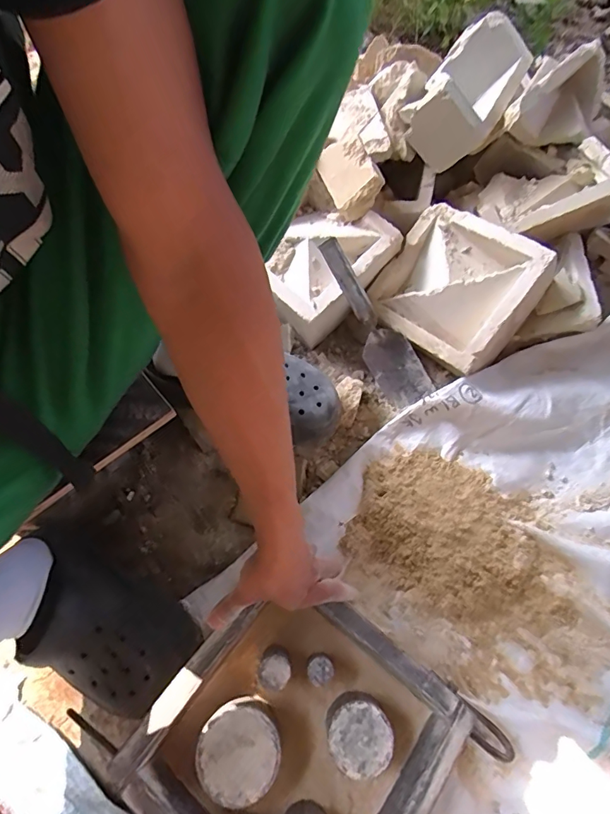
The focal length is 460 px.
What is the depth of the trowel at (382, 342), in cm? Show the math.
Edges: (322, 242), (416, 402)
Physical size ≈ 26.2 cm
Size in the image = √((416 − 322)² + (402 − 242)²) = 186 px
Distance from the camera = focal length × physical size ÷ size in the image = 460 × 26.2 ÷ 186 = 64.8 cm
